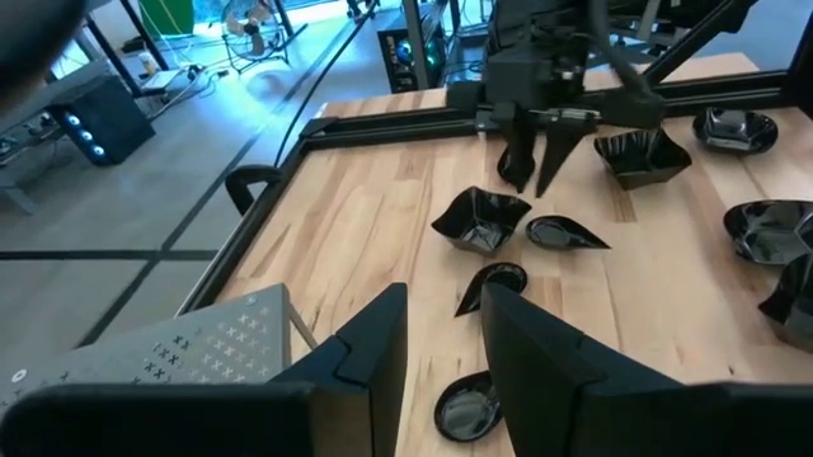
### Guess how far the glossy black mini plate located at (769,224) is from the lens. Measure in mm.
Around 390 millimeters.

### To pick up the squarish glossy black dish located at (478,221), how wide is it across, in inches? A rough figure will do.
Around 3 inches.

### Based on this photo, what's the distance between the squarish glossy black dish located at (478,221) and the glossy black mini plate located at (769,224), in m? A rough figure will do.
Around 0.28 meters.

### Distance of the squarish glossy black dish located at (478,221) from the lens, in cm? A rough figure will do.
Around 48 centimeters.

